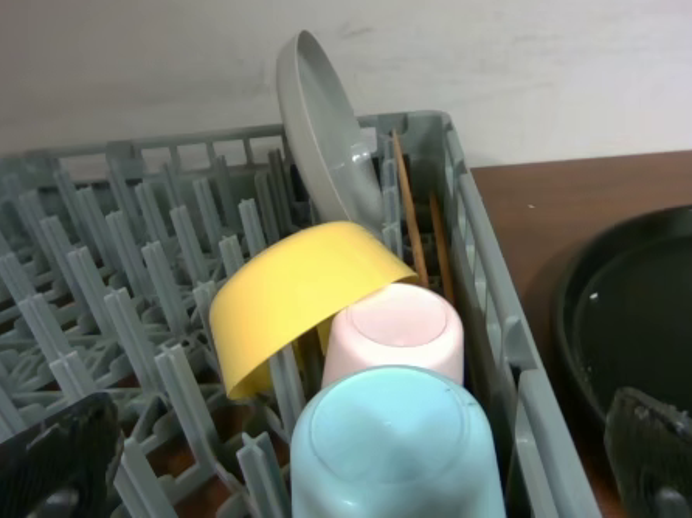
Determine, in the wrist camera frame, whether the TCP must shift up or down to point straight at the blue cup. Use a full sentence.
Answer: It has to go down to point at the blue cup.
Check: the yellow bowl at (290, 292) lies to the left of the end effector?
Answer: Yep
The chopsticks: how far in front of the fingers, along the direction the hand points (cm)? Tell me briefly.
Answer: I'd say 34.6 cm.
Is the chopsticks left or right of the gripper, and by how much (cm)? Tell me briefly.
Answer: 3.8 cm right, more or less.
I'd like the distance from the camera to the blue cup. [cm] Tell me briefly.
Answer: 12.6 cm from the camera.
The yellow bowl — how far ahead of the fingertips along the approach axis (cm)? Tell me briefly.
Answer: The yellow bowl: 12.0 cm.
Sideways distance, fingertips to the blue cup (cm)? Tell me briefly.
Answer: Estimate: 0.7 cm right.
